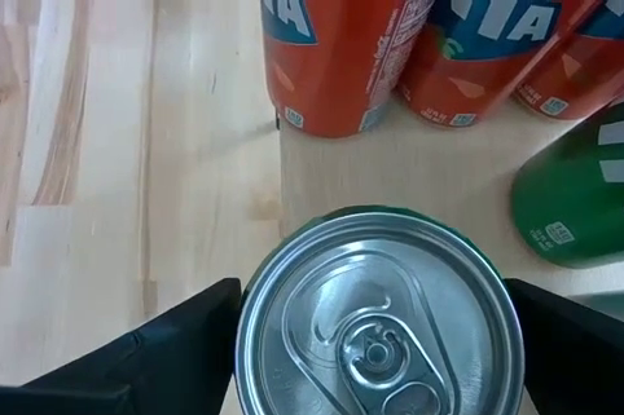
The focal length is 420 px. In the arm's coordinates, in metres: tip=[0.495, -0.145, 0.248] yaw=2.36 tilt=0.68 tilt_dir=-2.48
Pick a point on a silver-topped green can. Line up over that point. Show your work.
Silver-topped green can: pixel (376, 343)
Going straight down, the gripper lands at: (382, 300)
Gap right in the picture ≈ -0.005 m
Gap up in the picture ≈ -0.012 m
Picture right, in the arm's axes = (cos(yaw), sin(yaw)) = (cos(2.36), sin(2.36)) = (-0.710, 0.704)
Picture up, in the arm's axes = (-sin(yaw), cos(yaw)) = (-0.704, -0.710)
Move = gap right × picture right + gap up × picture up = -0.005 × (-0.710, 0.704) + (-0.012) × (-0.704, -0.710) = (0.012, 0.005) m
New position = tip + move = (0.495, -0.145) + (0.012, 0.005) = (0.507, -0.140) m
Length of the move = √(0.012² + 0.005²) = 0.013 m
Lined up already (within 0.02 m)? 0.013 < 0.02, so yes
